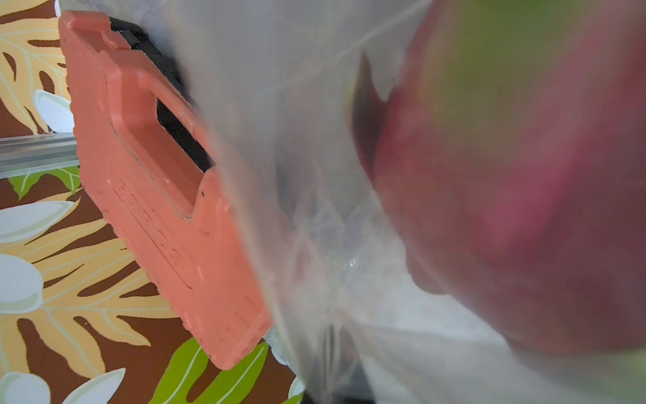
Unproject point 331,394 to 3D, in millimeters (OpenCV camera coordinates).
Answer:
(2, 46, 65)

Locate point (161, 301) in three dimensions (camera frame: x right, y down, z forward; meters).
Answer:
(-0.211, 0.122, 0.347)

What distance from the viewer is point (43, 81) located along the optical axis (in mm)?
388

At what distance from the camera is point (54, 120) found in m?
0.422

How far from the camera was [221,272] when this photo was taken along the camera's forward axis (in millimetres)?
189

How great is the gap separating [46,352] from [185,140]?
260 millimetres

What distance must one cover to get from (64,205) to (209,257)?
0.360 meters

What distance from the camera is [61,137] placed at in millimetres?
434

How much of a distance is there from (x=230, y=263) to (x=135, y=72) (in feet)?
0.481

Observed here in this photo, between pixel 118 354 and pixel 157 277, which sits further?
pixel 118 354

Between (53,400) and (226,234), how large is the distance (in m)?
0.258

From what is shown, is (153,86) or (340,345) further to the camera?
(153,86)

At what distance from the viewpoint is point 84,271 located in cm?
33.9

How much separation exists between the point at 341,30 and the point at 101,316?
385 mm

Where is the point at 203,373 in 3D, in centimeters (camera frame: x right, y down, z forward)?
(-13.8, 18.8, 30.6)

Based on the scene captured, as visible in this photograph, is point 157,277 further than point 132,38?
Yes

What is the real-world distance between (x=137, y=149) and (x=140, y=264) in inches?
5.33

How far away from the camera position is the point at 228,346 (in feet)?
0.742

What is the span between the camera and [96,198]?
291 mm

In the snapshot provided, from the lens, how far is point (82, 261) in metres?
0.346

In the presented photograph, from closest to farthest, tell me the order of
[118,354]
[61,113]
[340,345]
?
[340,345]
[118,354]
[61,113]

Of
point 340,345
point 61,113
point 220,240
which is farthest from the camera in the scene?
point 61,113

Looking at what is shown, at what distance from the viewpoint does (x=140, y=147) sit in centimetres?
20.3
